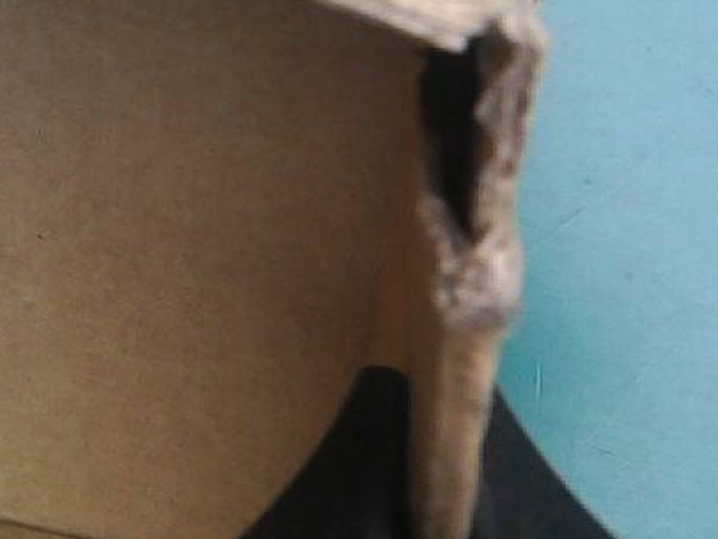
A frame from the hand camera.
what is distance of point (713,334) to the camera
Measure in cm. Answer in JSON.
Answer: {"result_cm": 23}
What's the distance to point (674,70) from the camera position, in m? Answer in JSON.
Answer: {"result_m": 0.23}
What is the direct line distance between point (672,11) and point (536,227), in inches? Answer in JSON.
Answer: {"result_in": 3}
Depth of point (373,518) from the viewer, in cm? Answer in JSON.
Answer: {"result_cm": 8}
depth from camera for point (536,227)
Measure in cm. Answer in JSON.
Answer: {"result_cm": 24}
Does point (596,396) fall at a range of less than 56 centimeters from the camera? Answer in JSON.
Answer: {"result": true}
